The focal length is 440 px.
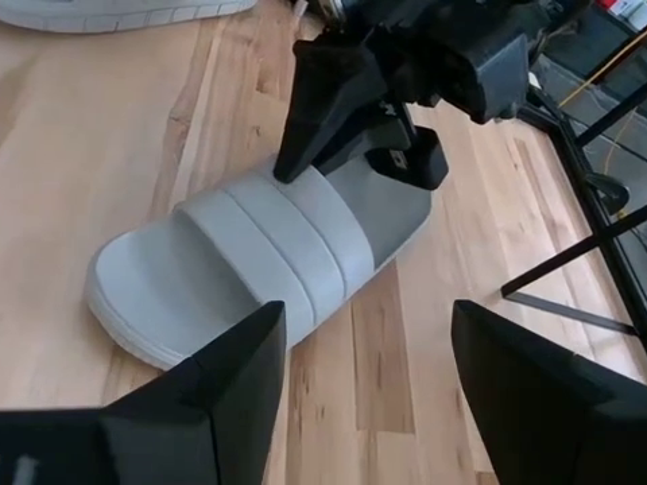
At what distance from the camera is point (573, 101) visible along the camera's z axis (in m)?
3.429

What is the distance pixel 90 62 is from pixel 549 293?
44.4 centimetres

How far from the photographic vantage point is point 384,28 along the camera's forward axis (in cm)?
23.5

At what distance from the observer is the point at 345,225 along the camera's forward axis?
25.3 centimetres

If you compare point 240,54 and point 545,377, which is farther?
point 240,54

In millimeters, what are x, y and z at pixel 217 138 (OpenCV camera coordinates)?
(-80, -79, 333)

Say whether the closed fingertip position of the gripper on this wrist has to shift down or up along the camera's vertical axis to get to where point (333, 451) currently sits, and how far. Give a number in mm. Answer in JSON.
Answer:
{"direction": "down", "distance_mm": 98}

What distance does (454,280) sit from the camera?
36.9 cm

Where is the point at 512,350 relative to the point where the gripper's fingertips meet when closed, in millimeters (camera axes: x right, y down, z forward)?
(20, 0, -33)

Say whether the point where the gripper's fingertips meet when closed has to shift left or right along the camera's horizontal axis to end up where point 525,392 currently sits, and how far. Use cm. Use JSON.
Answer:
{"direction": "right", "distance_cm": 2.1}

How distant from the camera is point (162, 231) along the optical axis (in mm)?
254

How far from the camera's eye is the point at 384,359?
0.961 feet

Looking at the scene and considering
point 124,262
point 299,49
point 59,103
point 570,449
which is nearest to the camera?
point 570,449

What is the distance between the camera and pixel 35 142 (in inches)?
10.33

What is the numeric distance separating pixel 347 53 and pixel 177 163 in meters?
0.139

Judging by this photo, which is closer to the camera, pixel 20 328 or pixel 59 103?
pixel 20 328

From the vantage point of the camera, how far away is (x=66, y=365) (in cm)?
20.7

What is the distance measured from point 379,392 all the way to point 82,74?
0.296 meters

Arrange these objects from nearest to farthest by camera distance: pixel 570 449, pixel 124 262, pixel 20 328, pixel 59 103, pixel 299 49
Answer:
1. pixel 570 449
2. pixel 20 328
3. pixel 124 262
4. pixel 299 49
5. pixel 59 103

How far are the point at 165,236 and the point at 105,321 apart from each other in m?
0.059

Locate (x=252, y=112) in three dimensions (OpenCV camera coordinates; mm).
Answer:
(-59, -109, 366)

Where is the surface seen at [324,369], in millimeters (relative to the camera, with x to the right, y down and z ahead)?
(1, 78, 268)

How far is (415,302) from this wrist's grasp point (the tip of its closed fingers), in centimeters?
23.5

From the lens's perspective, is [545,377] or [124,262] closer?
[545,377]

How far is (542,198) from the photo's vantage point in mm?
529

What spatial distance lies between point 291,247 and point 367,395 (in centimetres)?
10.9

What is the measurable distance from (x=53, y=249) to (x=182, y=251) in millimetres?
66
